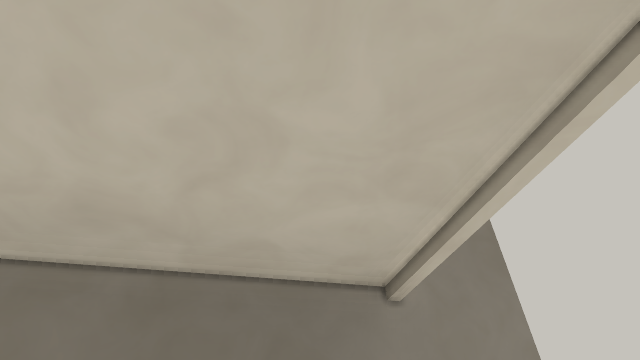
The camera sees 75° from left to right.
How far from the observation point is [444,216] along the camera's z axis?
181.4 centimetres

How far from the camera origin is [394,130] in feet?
4.526

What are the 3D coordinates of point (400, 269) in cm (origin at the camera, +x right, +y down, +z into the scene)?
(42.3, 47.0, 219.9)

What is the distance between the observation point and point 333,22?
106.1 cm

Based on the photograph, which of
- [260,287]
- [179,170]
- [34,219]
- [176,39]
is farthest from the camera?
[260,287]

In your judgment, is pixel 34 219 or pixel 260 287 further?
pixel 260 287

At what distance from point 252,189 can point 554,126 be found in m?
1.055

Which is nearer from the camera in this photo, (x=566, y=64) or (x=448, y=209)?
(x=566, y=64)

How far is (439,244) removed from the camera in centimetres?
188.3

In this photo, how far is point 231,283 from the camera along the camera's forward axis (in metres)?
2.116

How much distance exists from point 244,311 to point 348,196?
84.7 centimetres

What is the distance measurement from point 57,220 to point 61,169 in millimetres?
347

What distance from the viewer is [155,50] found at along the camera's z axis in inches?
43.09

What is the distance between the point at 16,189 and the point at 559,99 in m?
1.874

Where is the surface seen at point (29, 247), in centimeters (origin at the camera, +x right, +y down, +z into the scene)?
(-126.1, 29.3, 181.8)

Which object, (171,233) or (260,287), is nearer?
(171,233)

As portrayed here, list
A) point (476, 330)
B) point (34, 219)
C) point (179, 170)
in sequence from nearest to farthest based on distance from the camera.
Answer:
point (179, 170), point (34, 219), point (476, 330)

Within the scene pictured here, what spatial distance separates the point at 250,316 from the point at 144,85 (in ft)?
4.192

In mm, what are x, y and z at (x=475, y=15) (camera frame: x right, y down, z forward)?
(397, -419, 1068)

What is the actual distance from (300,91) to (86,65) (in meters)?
0.579

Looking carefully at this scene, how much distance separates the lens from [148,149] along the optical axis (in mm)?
1383

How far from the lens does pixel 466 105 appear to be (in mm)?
1310

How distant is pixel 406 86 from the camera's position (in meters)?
1.237
